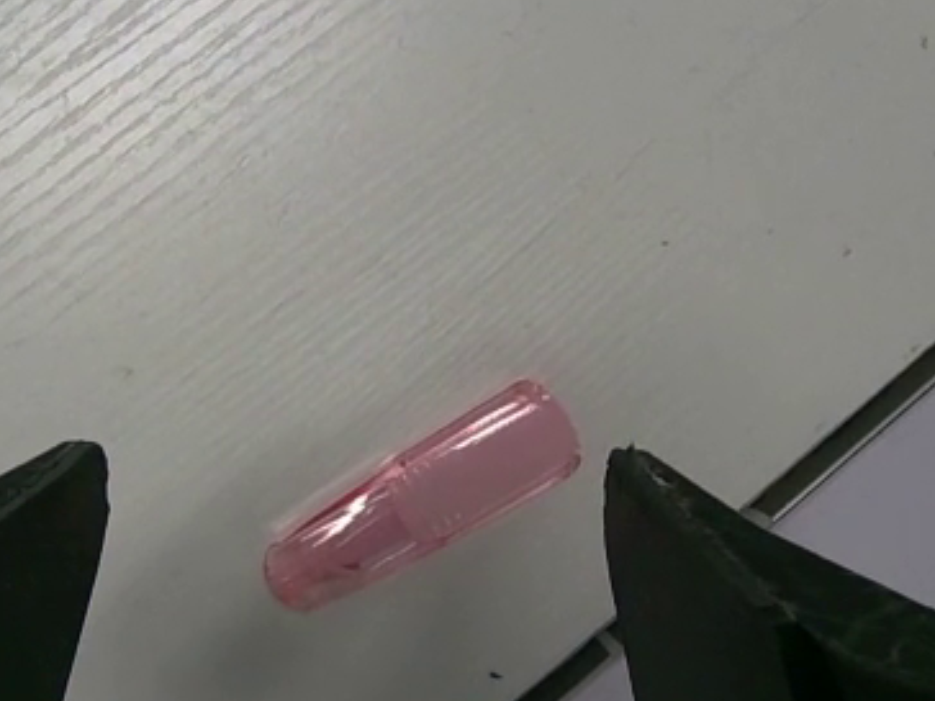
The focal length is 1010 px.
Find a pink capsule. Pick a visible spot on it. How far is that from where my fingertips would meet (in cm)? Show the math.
Where the fingertips would meet: at (350, 467), depth ~ 14.9 cm
Pink capsule: at (425, 494), depth ~ 25.1 cm
Forward = object depth - fingertip depth = 25.1 - 14.9 = 10.2 cm
Right of the fingertips ~ 1.5 cm
Down from the fingertips ~ 1.8 cm
Total distance = sqrt(forward**2 + right**2 + down**2) = sqrt(10.2**2 + 1.5**2 + 1.8**2) = 10.5 cm
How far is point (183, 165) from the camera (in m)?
0.25
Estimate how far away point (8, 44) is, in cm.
24.0
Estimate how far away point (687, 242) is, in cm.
26.5
